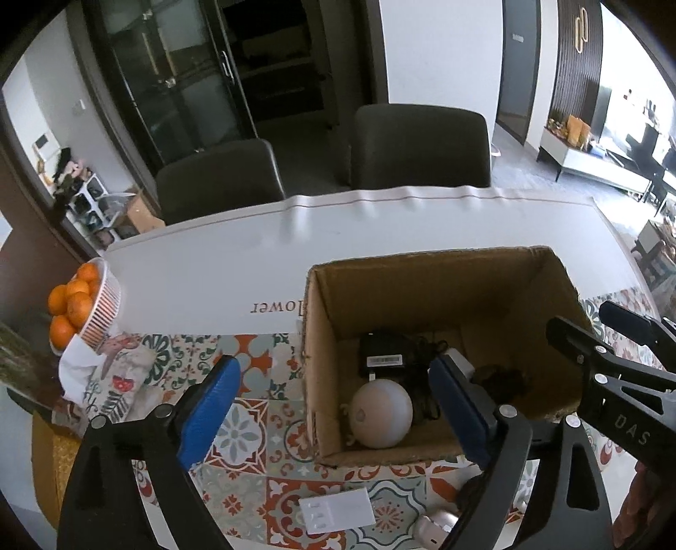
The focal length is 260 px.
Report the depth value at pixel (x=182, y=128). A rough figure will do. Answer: 1121 mm
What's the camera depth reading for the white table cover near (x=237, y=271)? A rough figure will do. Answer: 426 mm
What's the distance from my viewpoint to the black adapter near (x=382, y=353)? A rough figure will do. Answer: 269 mm
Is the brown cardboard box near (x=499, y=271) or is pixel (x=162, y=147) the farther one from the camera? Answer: Pixel (x=162, y=147)
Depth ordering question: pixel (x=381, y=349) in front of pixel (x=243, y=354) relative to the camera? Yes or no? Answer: Yes
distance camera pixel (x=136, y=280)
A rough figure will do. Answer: 463 mm
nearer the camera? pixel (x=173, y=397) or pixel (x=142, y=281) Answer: Pixel (x=173, y=397)
